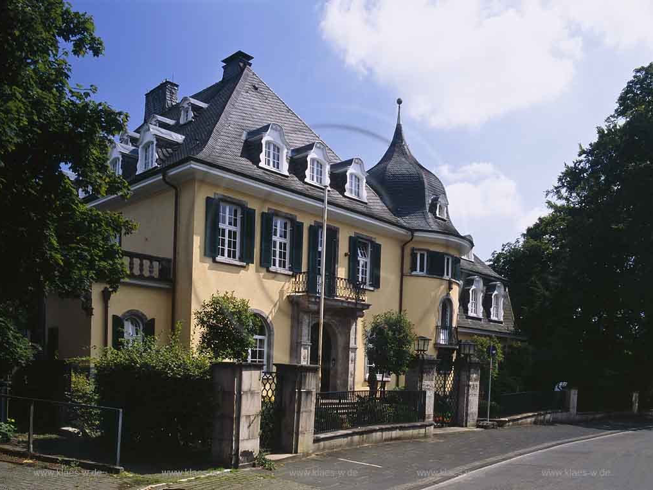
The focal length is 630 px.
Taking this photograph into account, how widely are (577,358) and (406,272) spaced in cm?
1028

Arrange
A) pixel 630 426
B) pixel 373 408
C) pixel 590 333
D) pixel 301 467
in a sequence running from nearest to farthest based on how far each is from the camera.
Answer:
pixel 301 467, pixel 373 408, pixel 630 426, pixel 590 333

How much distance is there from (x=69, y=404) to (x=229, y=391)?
2442 millimetres

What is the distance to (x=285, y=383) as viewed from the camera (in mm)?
11859

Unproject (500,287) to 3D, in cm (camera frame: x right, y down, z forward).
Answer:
(946, 232, 3442)

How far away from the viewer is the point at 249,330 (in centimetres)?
1533

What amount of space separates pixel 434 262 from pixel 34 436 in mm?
16811

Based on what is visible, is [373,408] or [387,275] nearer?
[373,408]

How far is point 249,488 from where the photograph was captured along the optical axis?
905cm

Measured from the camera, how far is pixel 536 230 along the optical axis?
46.2m

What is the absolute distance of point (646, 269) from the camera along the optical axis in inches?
1079

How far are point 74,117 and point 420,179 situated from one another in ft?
55.2

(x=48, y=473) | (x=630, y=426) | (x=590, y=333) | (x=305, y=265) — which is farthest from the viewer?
(x=590, y=333)

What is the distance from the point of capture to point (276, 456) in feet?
37.2

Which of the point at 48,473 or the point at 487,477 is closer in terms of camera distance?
the point at 48,473

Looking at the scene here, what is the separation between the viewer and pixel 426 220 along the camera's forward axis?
25707 millimetres

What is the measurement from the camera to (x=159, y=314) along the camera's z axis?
17730 mm

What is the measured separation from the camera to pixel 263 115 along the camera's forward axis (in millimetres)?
22669

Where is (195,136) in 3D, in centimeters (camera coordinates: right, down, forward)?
(-417, -346, 2023)

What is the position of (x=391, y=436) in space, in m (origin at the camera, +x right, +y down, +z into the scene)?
(1.53, 4.56, 15.06)

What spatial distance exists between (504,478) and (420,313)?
14334 mm

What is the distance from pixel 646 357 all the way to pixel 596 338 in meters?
2.49
